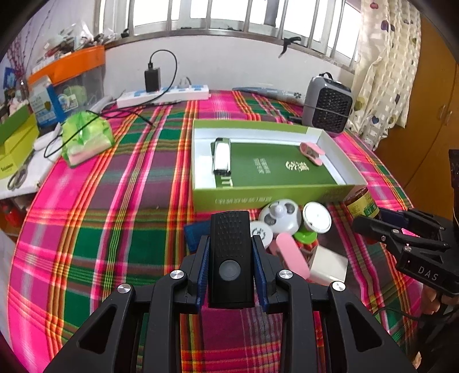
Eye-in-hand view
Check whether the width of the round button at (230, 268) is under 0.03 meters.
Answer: Yes.
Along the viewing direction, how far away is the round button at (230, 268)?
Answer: 0.099 meters.
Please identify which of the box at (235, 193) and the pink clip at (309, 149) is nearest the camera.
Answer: The box.
